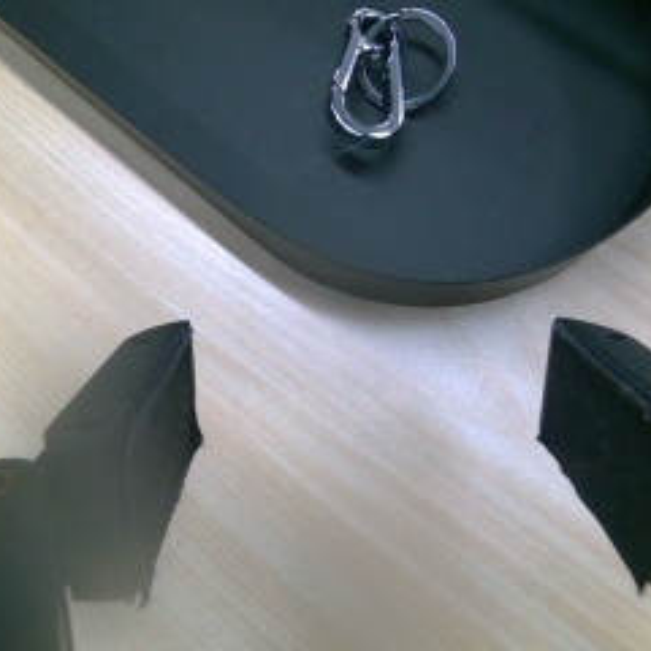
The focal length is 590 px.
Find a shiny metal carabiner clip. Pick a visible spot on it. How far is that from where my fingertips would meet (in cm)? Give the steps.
Where the fingertips would meet: at (365, 359), depth ~ 11.2 cm
Shiny metal carabiner clip: at (364, 39), depth ~ 18.2 cm
Ahead = object depth - fingertip depth = 18.2 - 11.2 = 7.0 cm
Right of the fingertips ~ 0.5 cm
Down from the fingertips ~ -9.5 cm
Total distance = sqrt(ahead**2 + right**2 + down**2) = sqrt(7.0**2 + 0.5**2 + (-9.5)**2) = 11.8 cm
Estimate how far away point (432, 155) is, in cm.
18.0
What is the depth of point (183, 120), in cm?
18.6
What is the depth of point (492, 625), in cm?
15.6
